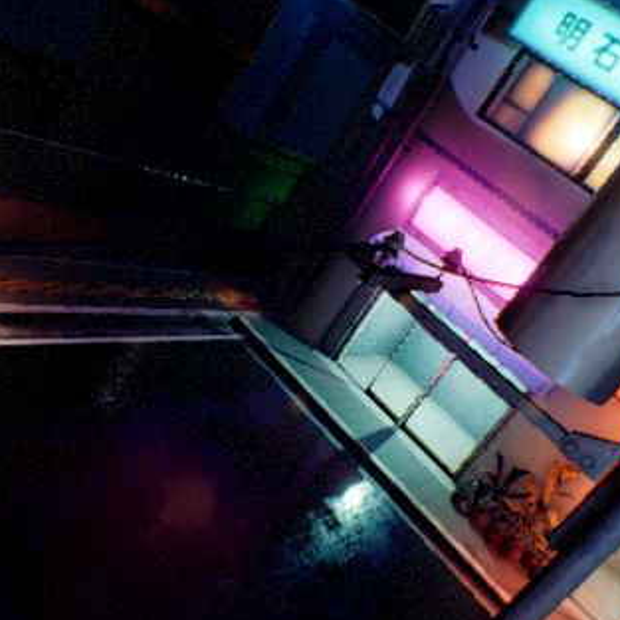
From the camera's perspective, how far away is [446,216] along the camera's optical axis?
14.3 m

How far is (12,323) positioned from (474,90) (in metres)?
10.3

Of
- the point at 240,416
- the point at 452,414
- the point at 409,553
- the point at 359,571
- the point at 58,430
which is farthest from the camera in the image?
the point at 452,414

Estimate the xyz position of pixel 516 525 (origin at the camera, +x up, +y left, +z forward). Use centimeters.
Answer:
(-455, -434, 1275)

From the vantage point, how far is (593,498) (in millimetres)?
3567

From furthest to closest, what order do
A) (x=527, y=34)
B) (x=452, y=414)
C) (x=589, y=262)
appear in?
(x=452, y=414) → (x=527, y=34) → (x=589, y=262)

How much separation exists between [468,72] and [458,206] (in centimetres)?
291

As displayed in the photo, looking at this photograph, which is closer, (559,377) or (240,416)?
(559,377)

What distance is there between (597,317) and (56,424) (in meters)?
8.43

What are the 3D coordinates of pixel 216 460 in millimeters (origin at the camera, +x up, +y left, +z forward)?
(-2587, 1548, 10825)

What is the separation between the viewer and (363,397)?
15.5 m

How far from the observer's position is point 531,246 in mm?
13570

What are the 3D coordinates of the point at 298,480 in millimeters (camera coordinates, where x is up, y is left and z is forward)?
(-3159, 185, 11566)

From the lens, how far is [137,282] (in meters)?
14.2

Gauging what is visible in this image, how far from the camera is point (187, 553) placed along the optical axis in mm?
8787

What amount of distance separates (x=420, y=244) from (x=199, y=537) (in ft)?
28.4

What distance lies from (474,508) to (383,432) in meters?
2.63

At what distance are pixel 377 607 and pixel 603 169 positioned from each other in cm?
963

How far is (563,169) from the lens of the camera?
43.7 ft

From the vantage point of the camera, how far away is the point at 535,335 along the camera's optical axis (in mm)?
3325

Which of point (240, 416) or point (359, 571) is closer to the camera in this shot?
point (359, 571)

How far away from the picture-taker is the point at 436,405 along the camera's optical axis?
17.6m

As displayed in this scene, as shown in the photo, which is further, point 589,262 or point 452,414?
point 452,414
